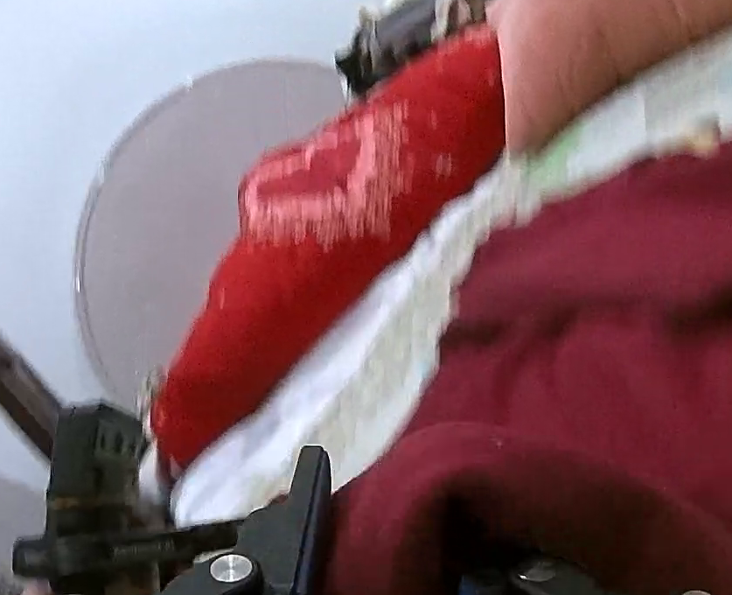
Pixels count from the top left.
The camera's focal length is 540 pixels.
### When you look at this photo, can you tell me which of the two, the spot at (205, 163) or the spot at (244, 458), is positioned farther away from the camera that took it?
The spot at (205, 163).

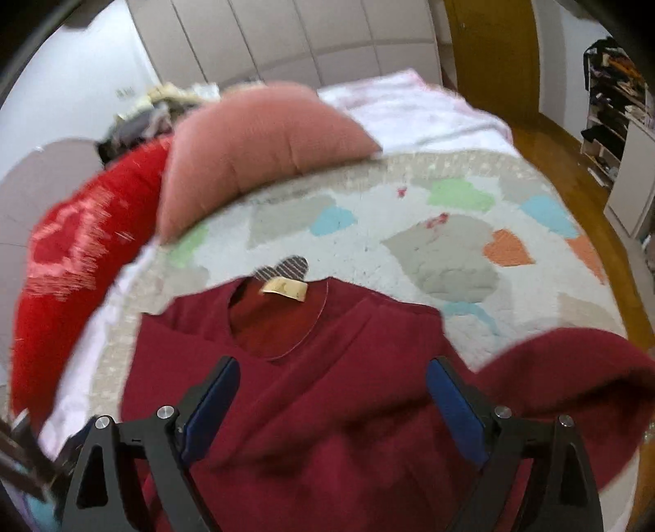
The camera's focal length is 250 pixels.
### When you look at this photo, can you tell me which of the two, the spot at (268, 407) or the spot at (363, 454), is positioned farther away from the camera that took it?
The spot at (268, 407).

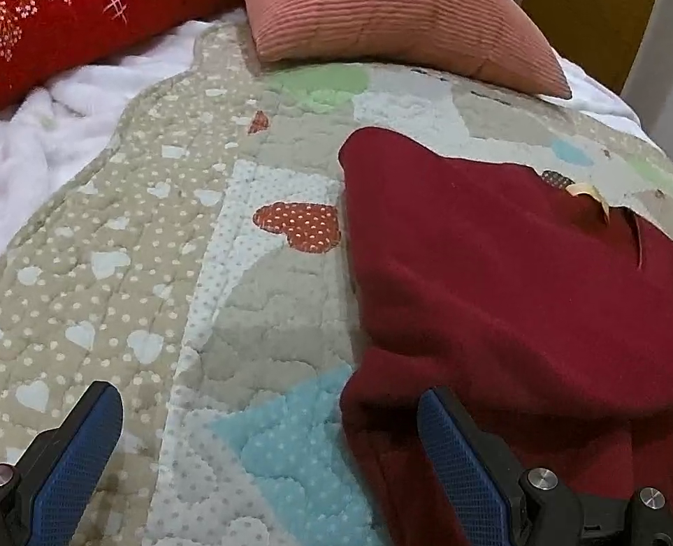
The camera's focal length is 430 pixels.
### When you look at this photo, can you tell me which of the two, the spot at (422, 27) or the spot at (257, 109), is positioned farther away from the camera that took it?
The spot at (422, 27).

